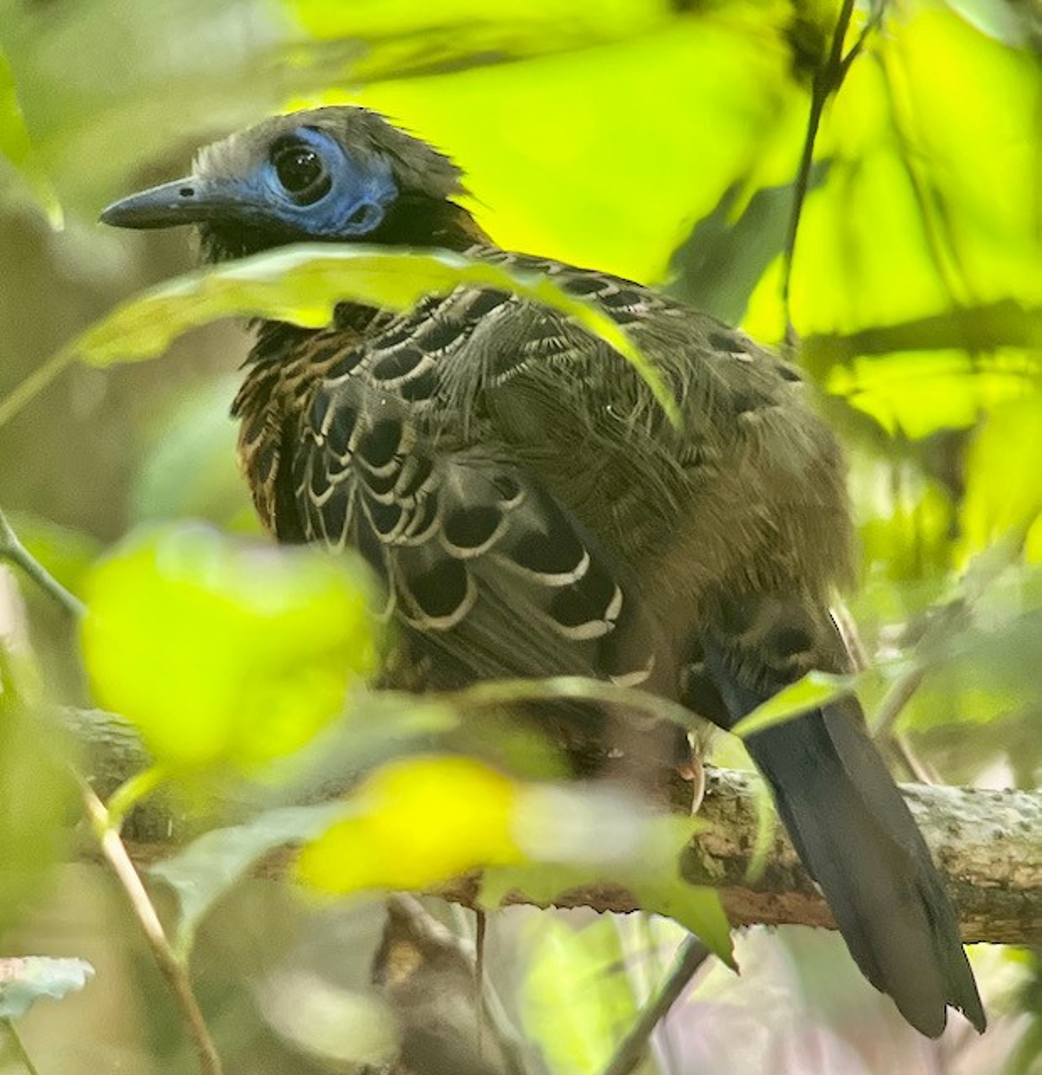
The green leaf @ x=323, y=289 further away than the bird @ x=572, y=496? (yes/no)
No.
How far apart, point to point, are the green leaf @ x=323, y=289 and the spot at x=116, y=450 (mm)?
245
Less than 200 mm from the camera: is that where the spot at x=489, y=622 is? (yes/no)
No.
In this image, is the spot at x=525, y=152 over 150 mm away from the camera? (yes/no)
Yes.
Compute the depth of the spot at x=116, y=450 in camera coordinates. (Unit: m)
0.495
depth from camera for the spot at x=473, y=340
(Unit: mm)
403
